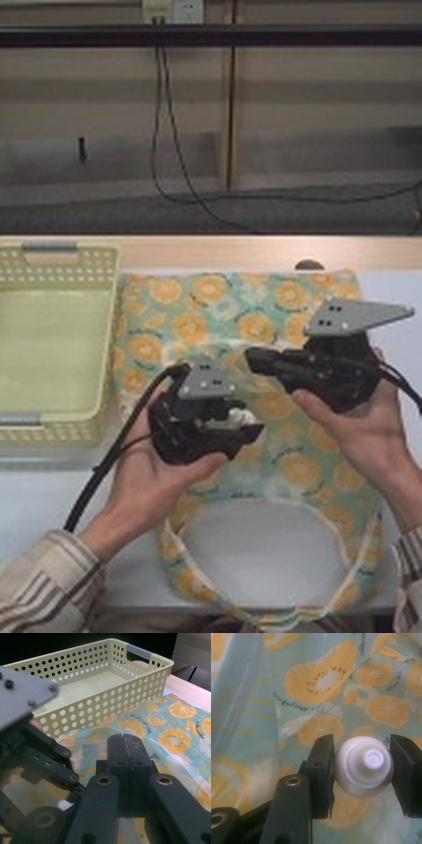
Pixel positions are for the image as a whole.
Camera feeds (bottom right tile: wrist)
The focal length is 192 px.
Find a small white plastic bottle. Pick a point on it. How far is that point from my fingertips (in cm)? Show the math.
Where the fingertips would meet: at (360, 751), depth ≈ 11.4 cm
Small white plastic bottle: at (364, 766), depth ≈ 8.2 cm
Forward = object depth − fingertip depth = 8.2 − 11.4 = -3.2 cm
Right of the fingertips ≈ -0.1 cm
Down from the fingertips ≈ 0.4 cm
Straight-line distance = √(forward² + right² + down²) = √((-3.2)² + (-0.1)² + 0.4²) = 3.2 cm
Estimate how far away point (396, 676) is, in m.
0.23
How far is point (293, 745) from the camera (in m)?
0.18
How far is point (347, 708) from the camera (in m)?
0.21
